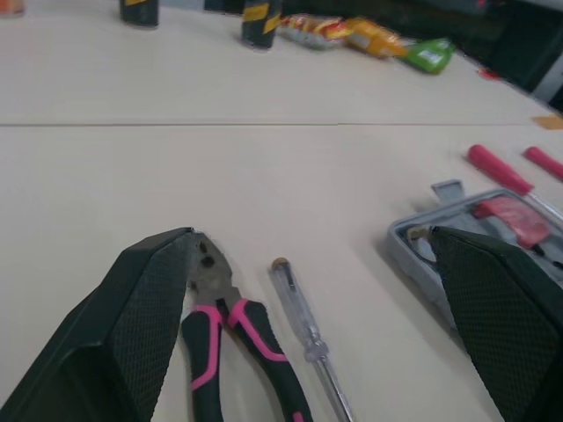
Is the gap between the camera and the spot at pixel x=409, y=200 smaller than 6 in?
No

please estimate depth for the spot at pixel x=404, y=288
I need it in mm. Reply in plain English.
Relative to the camera, the spot at pixel x=404, y=288 sits at a depth of 243 mm.

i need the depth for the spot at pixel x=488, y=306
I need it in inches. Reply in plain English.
The distance between the lens and the spot at pixel x=488, y=306 is 2.9 in.

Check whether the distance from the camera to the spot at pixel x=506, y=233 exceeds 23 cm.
Yes

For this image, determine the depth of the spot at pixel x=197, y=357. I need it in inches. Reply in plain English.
The spot at pixel x=197, y=357 is at a depth of 6.4 in.

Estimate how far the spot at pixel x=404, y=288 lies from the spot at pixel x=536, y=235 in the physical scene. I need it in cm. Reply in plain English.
Taking depth into account, the spot at pixel x=536, y=235 and the spot at pixel x=404, y=288 are 17.2 cm apart.

